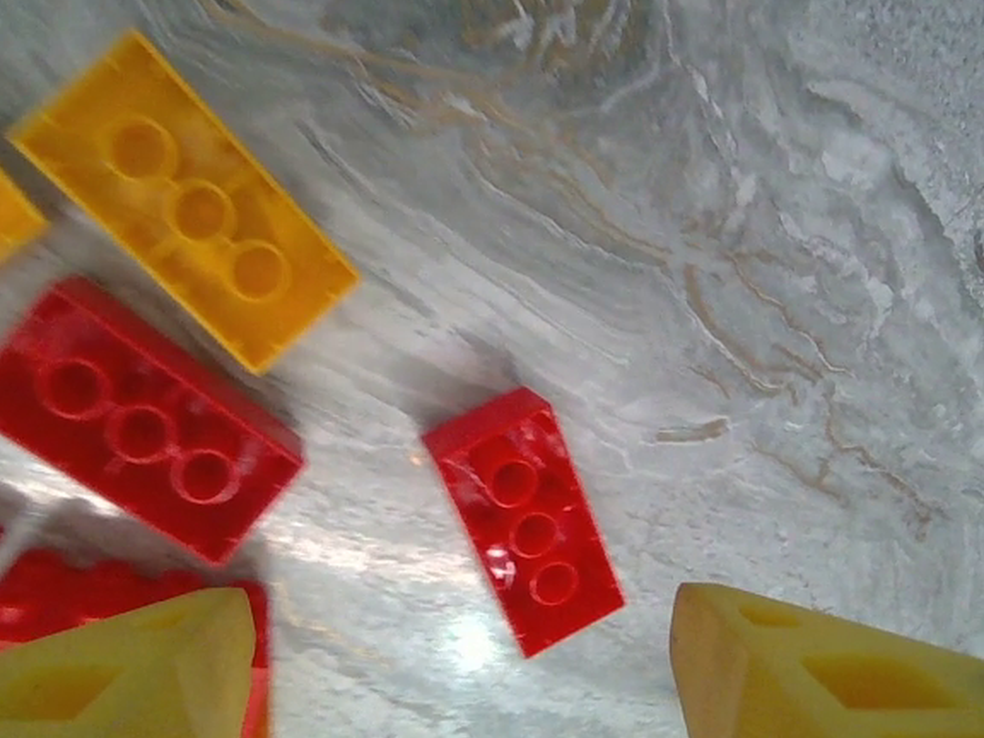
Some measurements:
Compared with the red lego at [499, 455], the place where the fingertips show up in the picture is lower.
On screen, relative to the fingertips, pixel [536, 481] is higher.
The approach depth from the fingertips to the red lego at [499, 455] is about 0.07 meters.
